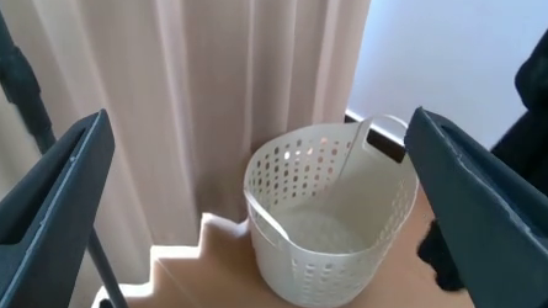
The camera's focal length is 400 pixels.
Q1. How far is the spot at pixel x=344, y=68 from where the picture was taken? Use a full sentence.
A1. The picture puts the spot at pixel x=344, y=68 at a depth of 136.2 centimetres.

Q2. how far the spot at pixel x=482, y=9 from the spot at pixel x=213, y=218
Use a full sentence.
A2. From the spot at pixel x=482, y=9 to the spot at pixel x=213, y=218 it is 94.5 centimetres.

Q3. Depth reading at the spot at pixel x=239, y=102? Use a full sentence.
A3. The spot at pixel x=239, y=102 lies at roughly 93.7 centimetres from the camera.

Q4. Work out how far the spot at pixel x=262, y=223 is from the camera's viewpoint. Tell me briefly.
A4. The depth of the spot at pixel x=262, y=223 is 91.4 centimetres.

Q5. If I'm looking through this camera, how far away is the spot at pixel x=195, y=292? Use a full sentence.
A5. The distance from the camera to the spot at pixel x=195, y=292 comes out to 111.0 centimetres.

